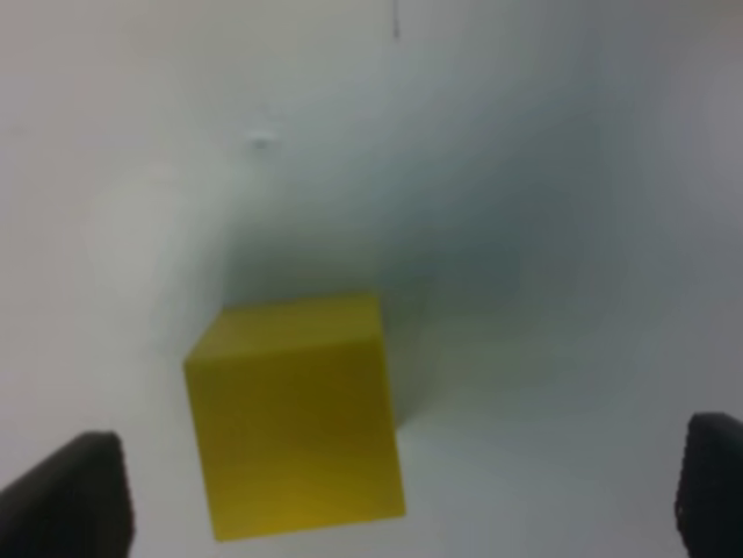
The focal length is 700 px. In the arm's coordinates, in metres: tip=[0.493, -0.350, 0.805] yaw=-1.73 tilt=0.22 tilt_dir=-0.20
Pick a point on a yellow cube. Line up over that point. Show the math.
Yellow cube: at (295, 413)
Going straight down, the gripper lands at: (390, 415)
Error right in the image ≈ -0.019 m
Error up in the image ≈ 0.000 m
Image right, in the arm's axes = (cos(yaw), sin(yaw)) = (cos(-1.73), sin(-1.73)) = (-0.159, -0.987)
Image up, in the arm's axes = (-sin(yaw), cos(yaw)) = (0.987, -0.159)
Move = error right * image right + error up * image up = -0.019 * (-0.159, -0.987) + 0.000 * (0.987, -0.159) = (0.003, 0.019) m
New position = tip + move = (0.493, -0.350) + (0.003, 0.019) = (0.496, -0.331) m
Distance to move = sqrt(0.003^2 + 0.019^2) = 0.019 m
Lined up already (within 0.02 m)? 0.019 < 0.02, so yes
